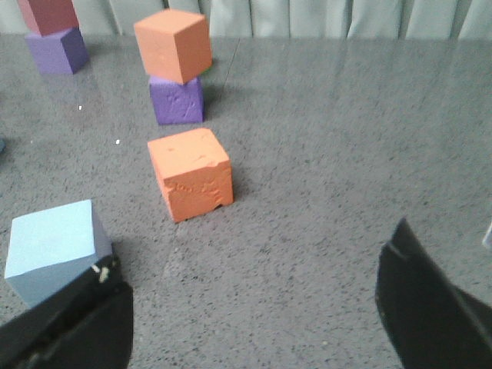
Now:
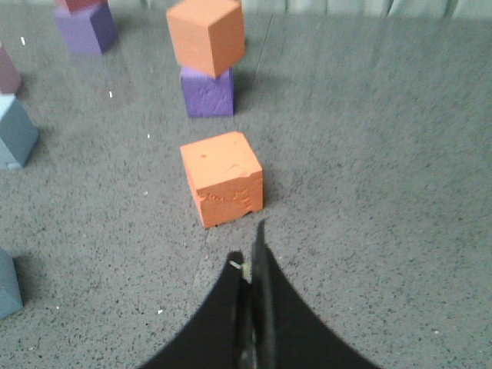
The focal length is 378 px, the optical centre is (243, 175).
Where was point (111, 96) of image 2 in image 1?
[80, 109]
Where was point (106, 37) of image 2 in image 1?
[77, 58]
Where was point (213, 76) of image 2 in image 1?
[181, 82]
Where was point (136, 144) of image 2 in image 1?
[105, 151]
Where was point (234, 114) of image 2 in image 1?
[204, 120]
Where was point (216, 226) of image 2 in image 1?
[186, 220]
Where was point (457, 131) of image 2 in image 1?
[416, 129]
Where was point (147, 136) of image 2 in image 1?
[116, 142]
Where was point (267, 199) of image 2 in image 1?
[237, 193]
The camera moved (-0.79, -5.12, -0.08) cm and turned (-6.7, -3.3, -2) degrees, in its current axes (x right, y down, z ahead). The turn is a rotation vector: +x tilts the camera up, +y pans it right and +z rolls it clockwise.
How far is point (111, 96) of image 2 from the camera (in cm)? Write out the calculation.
Same point in image 1: (80, 109)
Lens distortion: small
With the camera's turn undone = (80, 109) rotated by (6.7, 3.3, 2) degrees = (104, 59)
Disparity in y = 59 - 96 = -37 px
Pixels from centre = 59 - 175 = -116 px
Depth = (focal length * move down - pixels from centre * move ahead) / disparity = (378 * (-5.12) - (-116) * (-0.08)) / (-37) = (-1935.36 - 9.28) / (-37) = -1944.64 / (-37) = 52.6 cm
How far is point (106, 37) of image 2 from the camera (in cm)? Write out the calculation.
Same point in image 1: (77, 58)
Lens distortion: small
With the camera's turn undone = (77, 58) rotated by (6.7, 3.3, 2) degrees = (101, 5)
Disparity in y = 5 - 37 = -32 px
Pixels from centre = 5 - 175 = -170 px
Depth = (focal length * move down - pixels from centre * move ahead) / disparity = (378 * (-5.12) - (-170) * (-0.08)) / (-32) = (-1935.36 - 13.6) / (-32) = -1948.96 / (-32) = 60.9 cm
